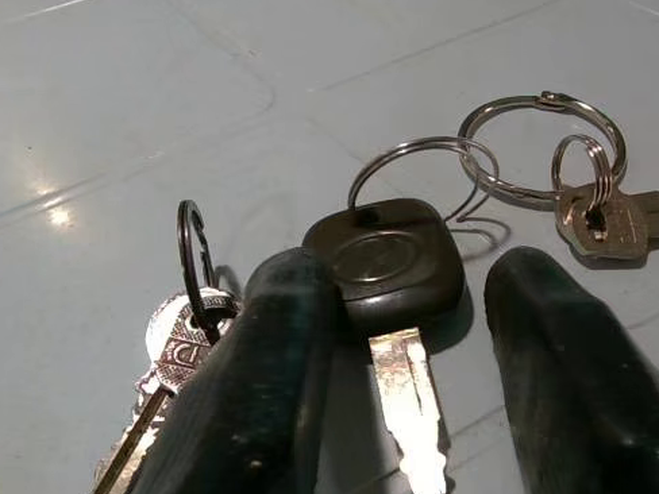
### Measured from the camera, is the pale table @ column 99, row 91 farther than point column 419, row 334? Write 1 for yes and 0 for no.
1

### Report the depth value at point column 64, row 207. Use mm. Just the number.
144

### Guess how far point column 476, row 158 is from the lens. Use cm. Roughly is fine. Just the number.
13

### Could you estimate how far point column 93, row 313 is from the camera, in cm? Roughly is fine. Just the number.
12

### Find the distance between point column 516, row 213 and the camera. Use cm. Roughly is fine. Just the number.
12

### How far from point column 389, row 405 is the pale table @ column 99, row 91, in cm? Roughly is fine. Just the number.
14

